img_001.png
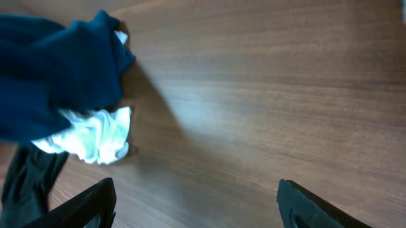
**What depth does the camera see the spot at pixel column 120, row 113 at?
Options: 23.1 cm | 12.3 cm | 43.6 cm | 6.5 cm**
43.6 cm

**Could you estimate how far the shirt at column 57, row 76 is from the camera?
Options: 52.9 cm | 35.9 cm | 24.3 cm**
35.9 cm

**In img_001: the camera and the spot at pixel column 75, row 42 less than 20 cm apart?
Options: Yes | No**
No

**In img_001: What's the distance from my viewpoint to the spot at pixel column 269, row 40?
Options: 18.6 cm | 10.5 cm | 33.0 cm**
33.0 cm

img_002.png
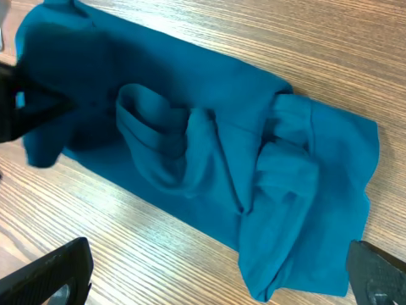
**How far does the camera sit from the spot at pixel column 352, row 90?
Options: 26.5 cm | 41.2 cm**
26.5 cm

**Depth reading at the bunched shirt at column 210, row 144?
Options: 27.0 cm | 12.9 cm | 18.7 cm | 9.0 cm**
27.0 cm

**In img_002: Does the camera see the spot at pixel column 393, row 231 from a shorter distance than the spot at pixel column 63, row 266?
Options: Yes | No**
No

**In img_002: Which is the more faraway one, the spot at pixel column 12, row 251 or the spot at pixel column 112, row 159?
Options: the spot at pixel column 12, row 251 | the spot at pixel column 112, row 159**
the spot at pixel column 12, row 251

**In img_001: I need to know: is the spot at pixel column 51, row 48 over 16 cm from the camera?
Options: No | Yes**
Yes

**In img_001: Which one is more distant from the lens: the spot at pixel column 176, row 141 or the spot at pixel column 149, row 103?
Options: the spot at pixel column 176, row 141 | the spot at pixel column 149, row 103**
the spot at pixel column 149, row 103

